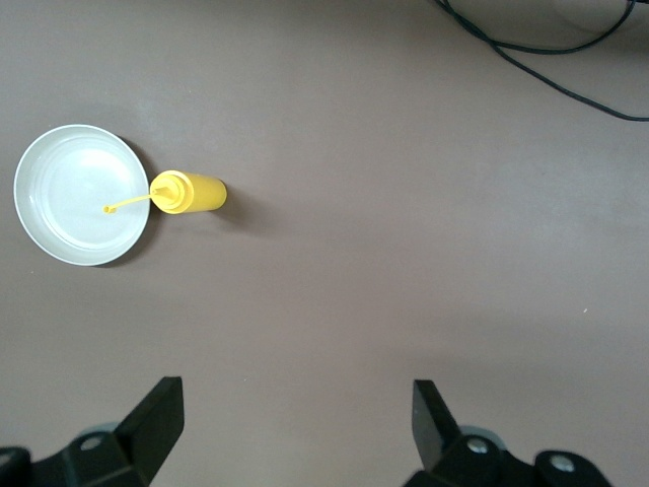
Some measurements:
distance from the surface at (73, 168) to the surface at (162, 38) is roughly 23 cm
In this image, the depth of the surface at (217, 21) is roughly 54 cm.
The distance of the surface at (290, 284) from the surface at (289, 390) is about 16 cm.
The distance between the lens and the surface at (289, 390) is 60 cm.
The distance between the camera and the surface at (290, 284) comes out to 58 cm.
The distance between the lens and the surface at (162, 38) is 55 cm.
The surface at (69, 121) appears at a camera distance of 57 cm.
